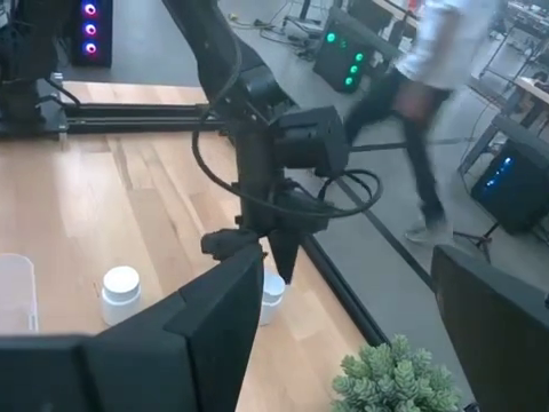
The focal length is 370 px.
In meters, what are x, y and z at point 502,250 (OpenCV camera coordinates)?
(1.619, 0.312, 2.480)

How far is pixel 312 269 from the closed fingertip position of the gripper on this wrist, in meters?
0.522

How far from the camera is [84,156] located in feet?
2.193

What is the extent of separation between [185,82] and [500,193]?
8.465ft

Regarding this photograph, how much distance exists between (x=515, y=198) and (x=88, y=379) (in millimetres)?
3099

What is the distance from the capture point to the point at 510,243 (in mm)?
2569

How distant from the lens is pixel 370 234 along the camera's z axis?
2.201 meters

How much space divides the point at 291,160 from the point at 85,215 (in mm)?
346

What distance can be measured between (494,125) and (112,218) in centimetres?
317.0

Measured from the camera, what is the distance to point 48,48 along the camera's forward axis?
567 millimetres

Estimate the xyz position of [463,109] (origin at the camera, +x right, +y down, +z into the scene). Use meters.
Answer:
(2.287, -1.167, 4.251)

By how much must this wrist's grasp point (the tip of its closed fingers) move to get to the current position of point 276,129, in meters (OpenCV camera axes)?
(-0.017, -0.103, 0.307)

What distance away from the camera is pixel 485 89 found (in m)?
4.081

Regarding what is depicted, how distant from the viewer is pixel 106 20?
2.489 meters

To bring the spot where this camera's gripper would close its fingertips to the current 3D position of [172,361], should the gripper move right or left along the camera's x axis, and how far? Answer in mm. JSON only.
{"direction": "left", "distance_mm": 34}

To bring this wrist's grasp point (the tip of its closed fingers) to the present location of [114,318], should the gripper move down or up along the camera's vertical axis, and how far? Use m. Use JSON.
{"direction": "down", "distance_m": 0.114}

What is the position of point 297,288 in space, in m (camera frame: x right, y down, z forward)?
(0.038, 0.130, 0.582)

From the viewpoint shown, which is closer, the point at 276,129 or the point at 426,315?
the point at 276,129

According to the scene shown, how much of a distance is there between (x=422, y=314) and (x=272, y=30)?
3.749 m

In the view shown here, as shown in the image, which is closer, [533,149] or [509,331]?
[509,331]

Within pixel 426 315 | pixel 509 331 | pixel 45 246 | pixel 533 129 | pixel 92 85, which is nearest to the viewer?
pixel 509 331

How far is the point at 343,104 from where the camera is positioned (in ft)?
11.375

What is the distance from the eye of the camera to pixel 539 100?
2.751 meters

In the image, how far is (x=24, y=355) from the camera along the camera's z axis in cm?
3.7

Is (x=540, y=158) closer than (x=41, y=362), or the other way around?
(x=41, y=362)

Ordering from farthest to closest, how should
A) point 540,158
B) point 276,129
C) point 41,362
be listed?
point 540,158, point 276,129, point 41,362

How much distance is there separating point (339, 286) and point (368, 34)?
3433 mm
